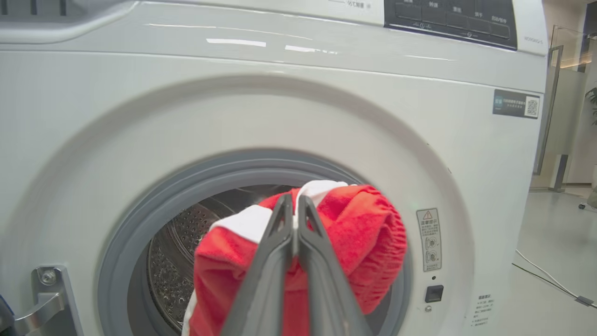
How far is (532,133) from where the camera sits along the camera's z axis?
0.727 feet

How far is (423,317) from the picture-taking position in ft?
0.899

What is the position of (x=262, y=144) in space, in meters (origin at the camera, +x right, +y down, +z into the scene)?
(-0.032, -0.032, 0.198)

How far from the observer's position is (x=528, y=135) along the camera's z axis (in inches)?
8.70

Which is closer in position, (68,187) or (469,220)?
(68,187)

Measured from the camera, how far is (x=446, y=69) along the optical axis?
0.198m

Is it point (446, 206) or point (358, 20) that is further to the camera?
point (446, 206)

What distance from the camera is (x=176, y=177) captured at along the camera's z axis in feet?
0.639

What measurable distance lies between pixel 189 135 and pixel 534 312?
1.340 meters

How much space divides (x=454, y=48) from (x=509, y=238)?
8.58 inches

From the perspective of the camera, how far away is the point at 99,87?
161mm

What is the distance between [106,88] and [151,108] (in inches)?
1.29

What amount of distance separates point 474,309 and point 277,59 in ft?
1.137

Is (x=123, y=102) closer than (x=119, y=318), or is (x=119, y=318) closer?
(x=123, y=102)

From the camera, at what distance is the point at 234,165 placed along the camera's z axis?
0.200 metres

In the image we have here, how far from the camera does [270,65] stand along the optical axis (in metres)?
0.176

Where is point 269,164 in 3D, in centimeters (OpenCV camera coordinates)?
(-2.7, -1.6, 20.4)

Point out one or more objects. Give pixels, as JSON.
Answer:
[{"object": "door hinge bracket", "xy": [46, 292]}]
